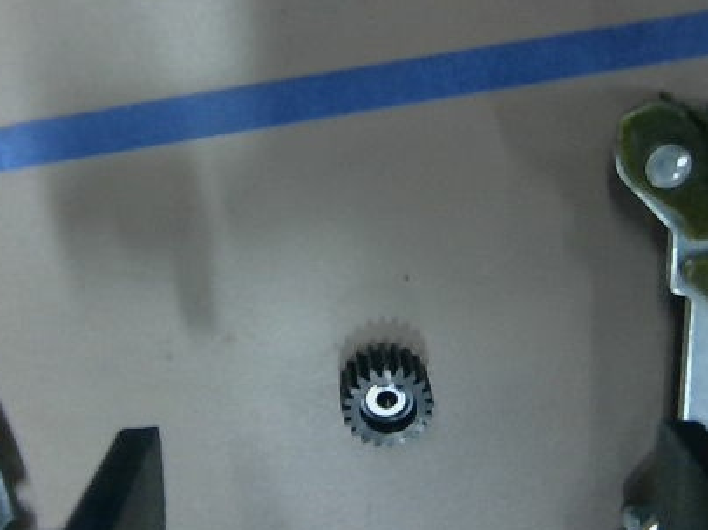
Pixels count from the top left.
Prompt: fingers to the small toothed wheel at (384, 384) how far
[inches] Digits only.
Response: 1.1

